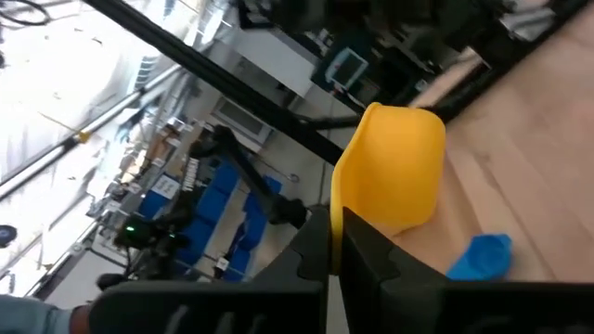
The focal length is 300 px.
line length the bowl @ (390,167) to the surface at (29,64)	11.6 feet
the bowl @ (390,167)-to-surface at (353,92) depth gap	8.3 feet
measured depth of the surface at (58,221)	10.3 feet
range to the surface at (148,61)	13.2 feet
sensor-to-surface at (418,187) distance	0.5 feet
